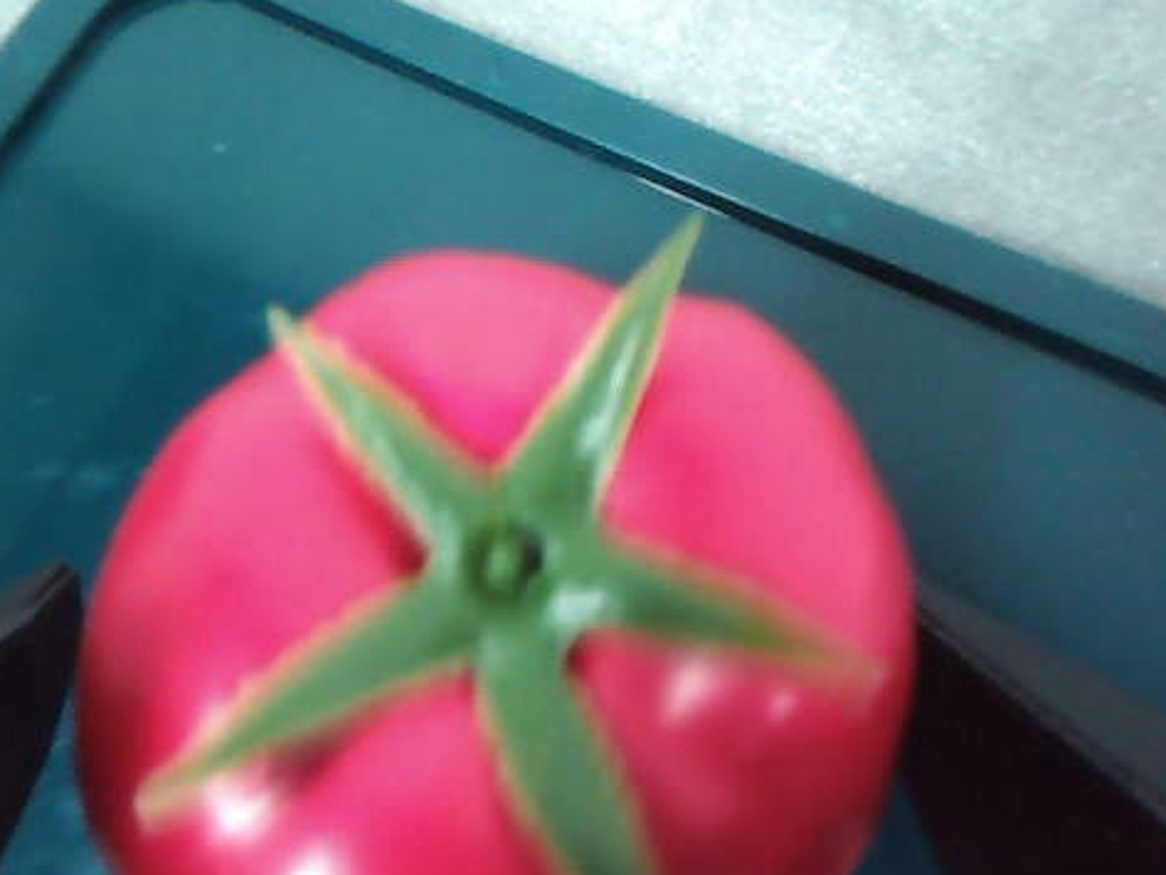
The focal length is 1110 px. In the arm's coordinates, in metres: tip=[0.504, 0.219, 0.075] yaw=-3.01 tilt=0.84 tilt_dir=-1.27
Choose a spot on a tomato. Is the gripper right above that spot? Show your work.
Tomato: at (385, 691)
Going straight down, the gripper lands at: (477, 596)
Error right in the image: about 0.000 m
Error up in the image: about -0.015 m
Image right, in the arm's axes = (cos(yaw), sin(yaw)) = (cos(-3.01), sin(-3.01)) = (-0.991, -0.131)
Image up, in the arm's axes = (-sin(yaw), cos(yaw)) = (0.131, -0.991)
Move = error right * image right + error up * image up = 0.000 * (-0.991, -0.131) + (-0.015) * (0.131, -0.991) = (-0.002, 0.015) m
Goal = tip + move = (0.504, 0.219) + (-0.002, 0.015) = (0.502, 0.234) m
Distance to move = sqrt((-0.002)^2 + 0.015^2) = 0.015 m
Lined up (within 0.02 m)? 0.015 < 0.02, so yes
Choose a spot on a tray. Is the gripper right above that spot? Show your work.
Tray: at (210, 129)
Going straight down, the gripper lands at: (477, 596)
Error right in the image: about -0.049 m
Error up in the image: about 0.083 m
Image right, in the arm's axes = (cos(yaw), sin(yaw)) = (cos(-3.01), sin(-3.01)) = (-0.991, -0.131)
Image up, in the arm's axes = (-sin(yaw), cos(yaw)) = (0.131, -0.991)
Move = error right * image right + error up * image up = -0.049 * (-0.991, -0.131) + 0.083 * (0.131, -0.991) = (0.059, -0.076) m
Goal = tip + move = (0.504, 0.219) + (0.059, -0.076) = (0.563, 0.143) m
Distance to move = sqrt(0.059^2 + (-0.076)^2) = 0.096 m
Lined up (within 0.02 m)? 0.096 >= 0.02, so no
